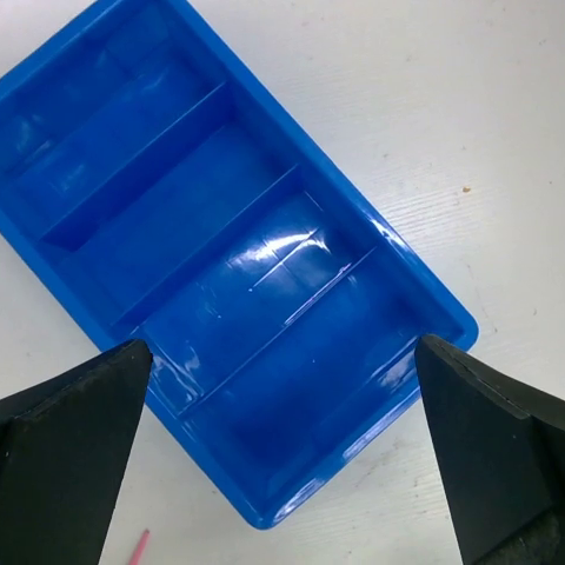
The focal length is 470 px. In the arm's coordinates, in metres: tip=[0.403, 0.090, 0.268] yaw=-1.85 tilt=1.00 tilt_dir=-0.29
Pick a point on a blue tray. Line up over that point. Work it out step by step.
Blue tray: at (173, 206)
Where the gripper would land: (291, 344)
Error right in the picture ≈ -0.097 m
Error up in the picture ≈ 0.116 m
Picture right, in the arm's axes = (cos(yaw), sin(yaw)) = (cos(-1.85), sin(-1.85)) = (-0.276, -0.961)
Picture up, in the arm's axes = (-sin(yaw), cos(yaw)) = (0.961, -0.276)
Move = error right * picture right + error up * picture up = -0.097 * (-0.276, -0.961) + 0.116 * (0.961, -0.276) = (0.138, 0.061) m
Goal = tip + move = (0.403, 0.090) + (0.138, 0.061) = (0.541, 0.151) m
Length of the move = sqrt(0.138^2 + 0.061^2) = 0.151 m
Lined up to begin with (within 0.02 m)? 0.151 >= 0.02, so no
